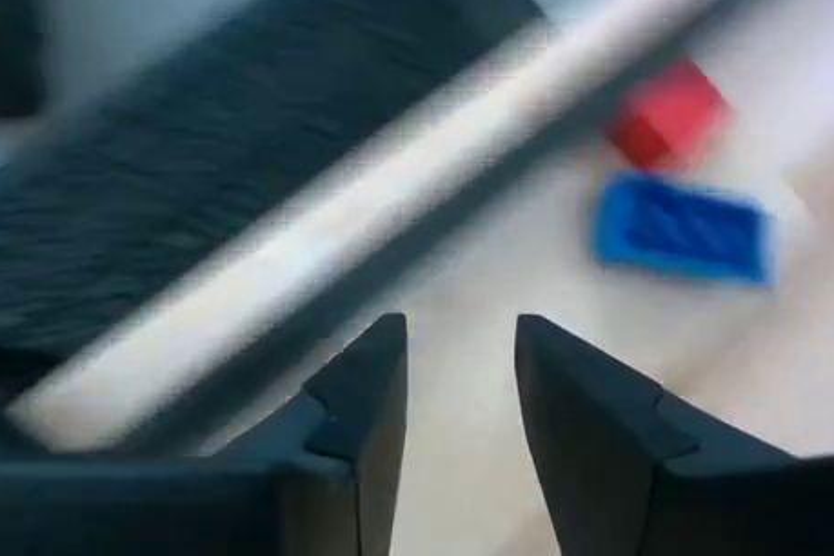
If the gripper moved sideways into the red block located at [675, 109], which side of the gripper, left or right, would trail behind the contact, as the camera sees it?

Left

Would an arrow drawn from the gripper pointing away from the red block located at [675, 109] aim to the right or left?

Left

